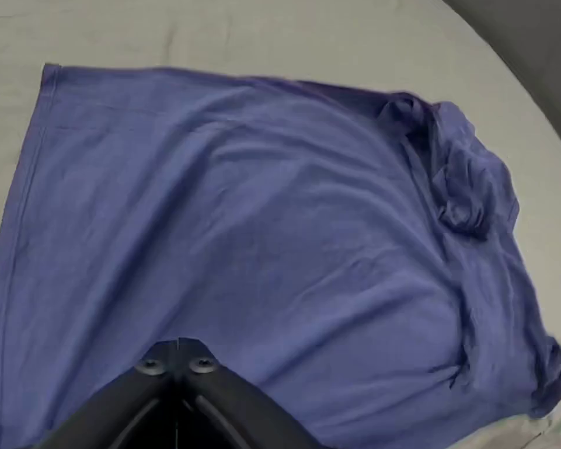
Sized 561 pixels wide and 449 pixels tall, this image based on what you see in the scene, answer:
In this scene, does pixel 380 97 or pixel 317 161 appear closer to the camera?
pixel 317 161

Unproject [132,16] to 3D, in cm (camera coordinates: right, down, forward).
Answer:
(-17.9, -28.0, 35.1)

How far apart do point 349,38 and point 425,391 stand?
498mm

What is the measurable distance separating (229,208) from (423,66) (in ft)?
1.647

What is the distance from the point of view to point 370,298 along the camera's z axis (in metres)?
0.252

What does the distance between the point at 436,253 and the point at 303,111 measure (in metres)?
0.192

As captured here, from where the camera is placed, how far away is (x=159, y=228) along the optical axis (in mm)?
220

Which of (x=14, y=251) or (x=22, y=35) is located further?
(x=22, y=35)

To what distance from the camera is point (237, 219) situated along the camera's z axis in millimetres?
246

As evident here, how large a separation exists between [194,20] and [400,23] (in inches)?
19.46

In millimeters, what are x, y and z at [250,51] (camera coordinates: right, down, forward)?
(-26, -214, 379)

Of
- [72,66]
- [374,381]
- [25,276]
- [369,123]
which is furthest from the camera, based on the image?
[369,123]

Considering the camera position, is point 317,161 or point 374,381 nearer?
point 374,381

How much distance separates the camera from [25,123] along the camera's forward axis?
0.223m

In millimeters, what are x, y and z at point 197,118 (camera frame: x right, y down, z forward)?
(-71, -95, 281)

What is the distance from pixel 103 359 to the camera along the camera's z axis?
16.9 centimetres

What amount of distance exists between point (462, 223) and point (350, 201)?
0.131 metres

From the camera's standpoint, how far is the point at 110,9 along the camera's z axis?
0.347 metres

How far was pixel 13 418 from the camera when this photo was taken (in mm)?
128

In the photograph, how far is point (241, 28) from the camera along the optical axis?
0.404m

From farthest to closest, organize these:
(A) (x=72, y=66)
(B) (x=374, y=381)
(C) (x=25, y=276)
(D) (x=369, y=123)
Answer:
(D) (x=369, y=123), (A) (x=72, y=66), (B) (x=374, y=381), (C) (x=25, y=276)

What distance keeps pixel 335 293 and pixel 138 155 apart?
0.610 ft

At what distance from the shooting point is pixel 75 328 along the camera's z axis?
0.169 metres
